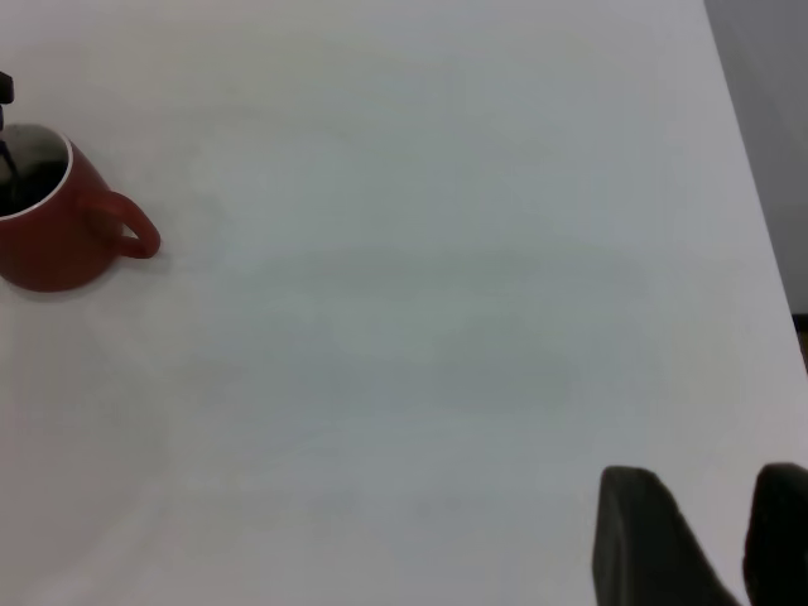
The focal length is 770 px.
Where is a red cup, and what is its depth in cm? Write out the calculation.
Pixel: (59, 243)
Opposite edges: (80, 152), (80, 285)
Size in the image = 285 - 152 = 133 px
Real size ≈ 9.2 cm
Depth = focal length · real size / size in the image = 770 · 9.2 / 133 = 53.3 cm
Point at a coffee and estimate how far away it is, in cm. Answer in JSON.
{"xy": [20, 192], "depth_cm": 53.4}
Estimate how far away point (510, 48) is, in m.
0.65
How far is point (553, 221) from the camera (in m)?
0.57
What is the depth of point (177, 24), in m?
0.66
